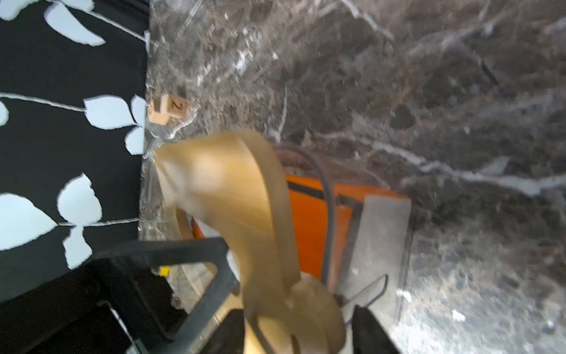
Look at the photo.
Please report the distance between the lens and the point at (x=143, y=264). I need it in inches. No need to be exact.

4 inches.

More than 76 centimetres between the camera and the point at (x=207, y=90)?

No

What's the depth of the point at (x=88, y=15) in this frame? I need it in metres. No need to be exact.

Close to 0.55 metres.

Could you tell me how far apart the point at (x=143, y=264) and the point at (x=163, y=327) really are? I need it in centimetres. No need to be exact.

Around 3 centimetres, point to point.

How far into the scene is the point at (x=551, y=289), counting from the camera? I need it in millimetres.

It's roughly 102 millimetres from the lens.

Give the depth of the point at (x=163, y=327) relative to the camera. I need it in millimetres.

Roughly 116 millimetres.

